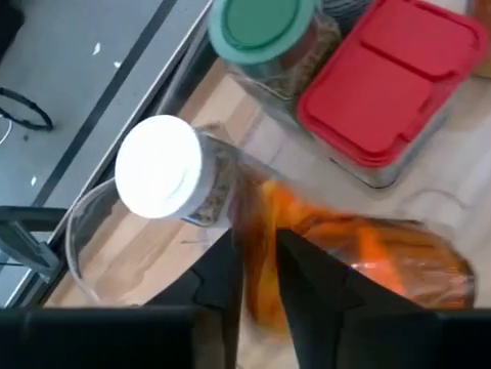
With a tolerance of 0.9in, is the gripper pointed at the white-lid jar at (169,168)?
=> No
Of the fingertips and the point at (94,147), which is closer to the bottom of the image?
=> The fingertips are closer to the bottom edge than the point at (94,147).
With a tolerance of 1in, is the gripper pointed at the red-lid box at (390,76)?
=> No
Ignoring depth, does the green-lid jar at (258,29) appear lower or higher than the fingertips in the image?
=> The green-lid jar at (258,29) is higher in the image.
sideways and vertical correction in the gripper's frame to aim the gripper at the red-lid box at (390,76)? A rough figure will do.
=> It's 5cm right and 5cm up in the gripper's frame.
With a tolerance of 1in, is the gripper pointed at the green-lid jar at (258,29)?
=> No
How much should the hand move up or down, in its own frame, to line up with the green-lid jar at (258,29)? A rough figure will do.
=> Shift 7cm up.
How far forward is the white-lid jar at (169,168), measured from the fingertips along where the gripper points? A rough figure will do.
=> The white-lid jar at (169,168): 3cm.
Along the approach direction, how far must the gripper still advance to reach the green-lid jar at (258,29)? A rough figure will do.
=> 4cm more.
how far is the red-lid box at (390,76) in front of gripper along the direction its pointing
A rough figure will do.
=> I'd say 4cm.
